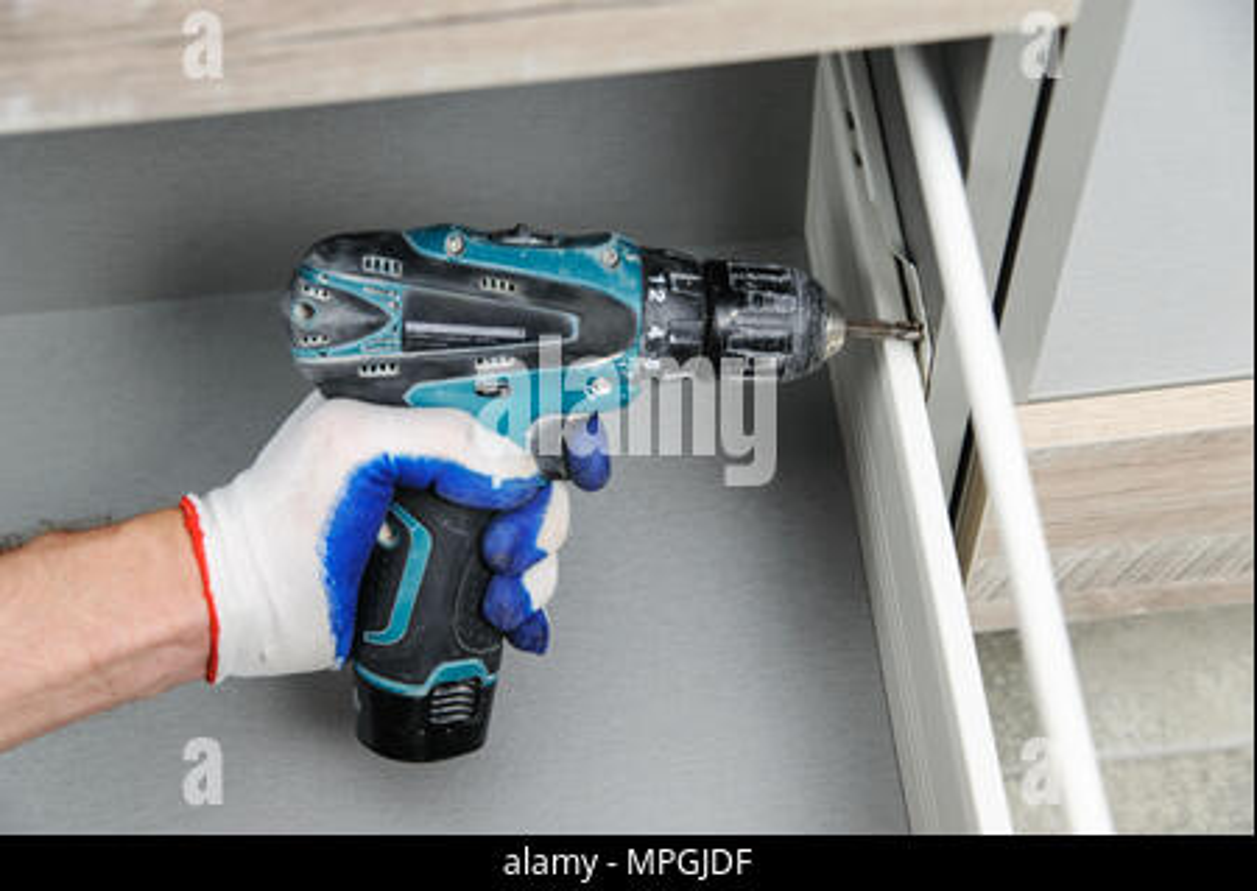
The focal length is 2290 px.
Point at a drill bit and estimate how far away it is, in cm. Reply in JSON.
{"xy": [864, 330], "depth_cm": 77.3}
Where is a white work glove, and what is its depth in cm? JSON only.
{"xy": [339, 518], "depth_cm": 76.4}
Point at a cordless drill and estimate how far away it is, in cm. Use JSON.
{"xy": [515, 384], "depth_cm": 76.1}
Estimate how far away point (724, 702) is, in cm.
83.7
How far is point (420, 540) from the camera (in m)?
0.773
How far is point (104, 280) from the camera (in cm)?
92.6
